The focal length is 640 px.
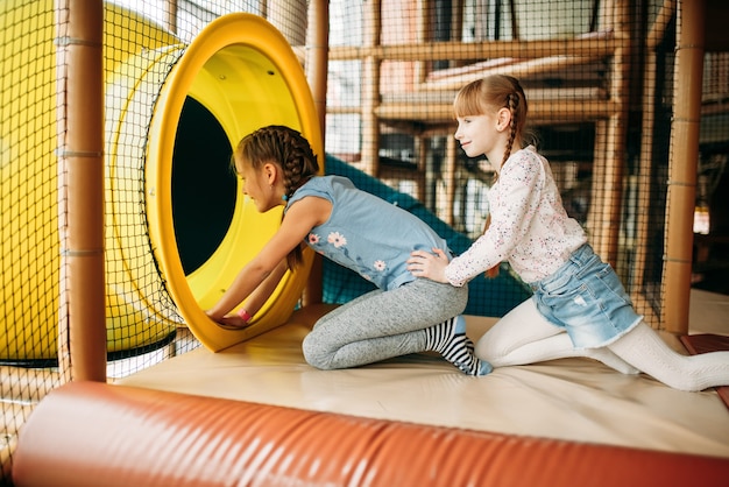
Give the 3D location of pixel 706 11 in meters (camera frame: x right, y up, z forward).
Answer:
(1.08, 0.74, 2.03)

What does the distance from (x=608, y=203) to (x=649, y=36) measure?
30.4 inches

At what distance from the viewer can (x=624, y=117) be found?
2936 mm

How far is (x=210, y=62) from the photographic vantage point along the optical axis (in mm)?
2037

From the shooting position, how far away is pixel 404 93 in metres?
3.37

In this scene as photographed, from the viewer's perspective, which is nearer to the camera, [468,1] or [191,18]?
[191,18]

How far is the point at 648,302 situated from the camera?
283 centimetres

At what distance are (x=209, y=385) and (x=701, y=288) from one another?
11.0 ft

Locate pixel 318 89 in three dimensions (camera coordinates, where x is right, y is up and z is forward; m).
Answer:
(-0.16, 0.55, 2.28)

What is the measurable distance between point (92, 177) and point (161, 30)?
2.62 ft

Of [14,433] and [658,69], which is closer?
[14,433]

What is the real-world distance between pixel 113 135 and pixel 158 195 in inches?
12.0

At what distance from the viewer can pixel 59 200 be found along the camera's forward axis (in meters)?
1.26

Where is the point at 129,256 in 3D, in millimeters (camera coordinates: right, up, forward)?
(-576, -33, 1573)

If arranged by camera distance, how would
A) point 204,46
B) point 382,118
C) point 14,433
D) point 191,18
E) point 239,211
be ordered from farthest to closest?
point 382,118, point 191,18, point 239,211, point 204,46, point 14,433

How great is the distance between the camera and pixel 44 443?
3.46 feet

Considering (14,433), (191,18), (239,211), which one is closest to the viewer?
(14,433)

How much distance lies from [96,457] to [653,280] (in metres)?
2.61

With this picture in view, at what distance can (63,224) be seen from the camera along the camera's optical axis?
4.10ft

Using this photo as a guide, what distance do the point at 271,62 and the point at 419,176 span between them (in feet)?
6.20

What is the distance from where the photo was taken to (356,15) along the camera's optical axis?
3281 millimetres

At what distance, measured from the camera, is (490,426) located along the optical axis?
1.13 meters

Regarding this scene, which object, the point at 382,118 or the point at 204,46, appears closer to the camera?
the point at 204,46
